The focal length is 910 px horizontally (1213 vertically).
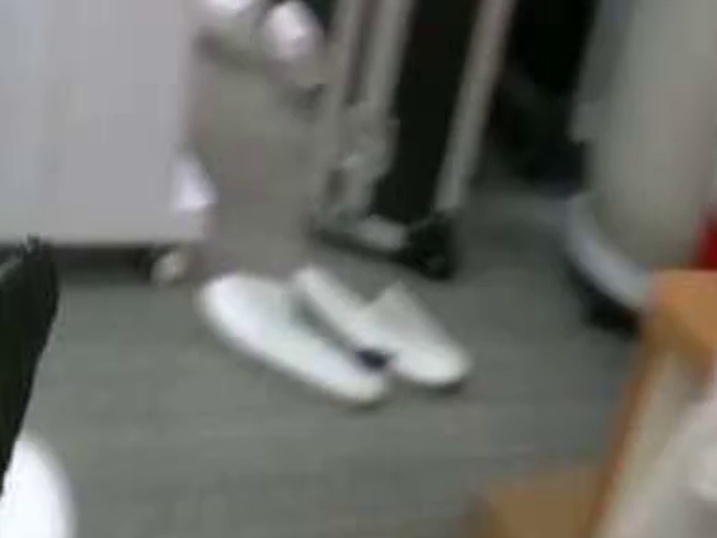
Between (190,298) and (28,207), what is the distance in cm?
23.1

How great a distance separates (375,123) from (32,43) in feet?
1.737

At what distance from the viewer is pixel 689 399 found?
378mm

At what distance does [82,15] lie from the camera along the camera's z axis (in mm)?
1056

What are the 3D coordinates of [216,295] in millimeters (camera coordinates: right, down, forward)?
(-187, 25, 1196)

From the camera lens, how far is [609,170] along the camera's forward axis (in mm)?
1444

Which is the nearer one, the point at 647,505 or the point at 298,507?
the point at 647,505

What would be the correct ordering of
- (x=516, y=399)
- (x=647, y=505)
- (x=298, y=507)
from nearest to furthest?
(x=647, y=505) → (x=298, y=507) → (x=516, y=399)

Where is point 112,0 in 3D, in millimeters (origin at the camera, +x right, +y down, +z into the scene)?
(-289, -236, 1065)

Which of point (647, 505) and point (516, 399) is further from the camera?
point (516, 399)

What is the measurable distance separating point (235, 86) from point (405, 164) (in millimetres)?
606

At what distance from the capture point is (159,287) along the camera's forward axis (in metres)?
1.231

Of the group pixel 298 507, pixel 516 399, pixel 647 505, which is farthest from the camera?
pixel 516 399

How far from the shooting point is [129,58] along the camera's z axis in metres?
1.096

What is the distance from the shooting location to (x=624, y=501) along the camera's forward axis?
42.2 cm

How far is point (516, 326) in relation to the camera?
141.5 cm

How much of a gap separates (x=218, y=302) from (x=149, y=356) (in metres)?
0.115

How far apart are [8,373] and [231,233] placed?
4.288 feet

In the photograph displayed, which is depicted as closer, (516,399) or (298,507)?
(298,507)

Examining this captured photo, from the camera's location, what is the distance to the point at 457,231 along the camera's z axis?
5.316 ft

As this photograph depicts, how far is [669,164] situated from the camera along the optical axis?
1.345m

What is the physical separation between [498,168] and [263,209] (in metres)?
0.619

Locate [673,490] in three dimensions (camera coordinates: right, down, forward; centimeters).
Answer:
(10.0, 5.3, 28.9)
